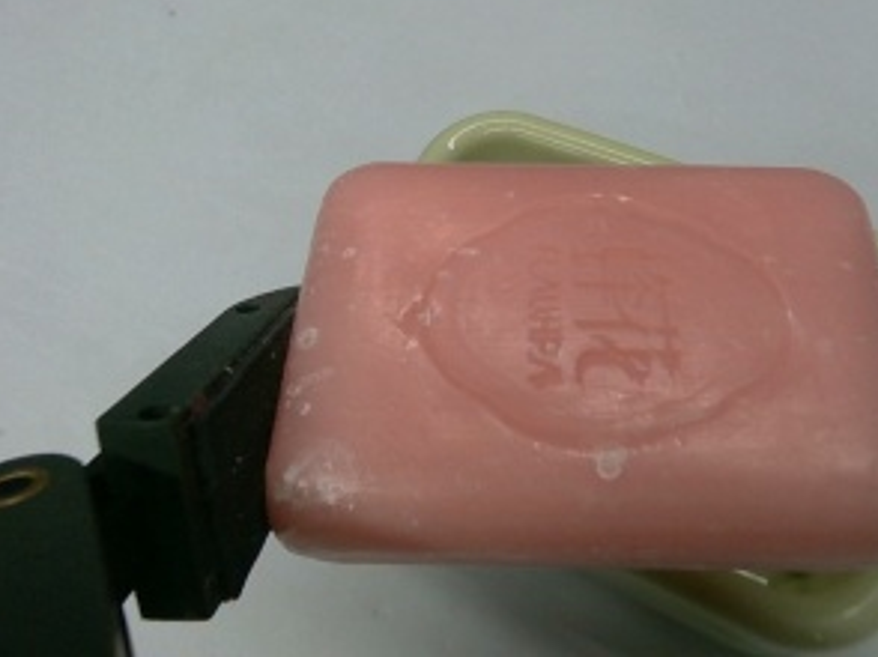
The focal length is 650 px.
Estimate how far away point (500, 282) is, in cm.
8.0
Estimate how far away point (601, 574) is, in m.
0.135
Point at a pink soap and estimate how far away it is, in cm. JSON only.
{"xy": [598, 380], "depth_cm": 7.3}
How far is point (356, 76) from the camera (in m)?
0.213
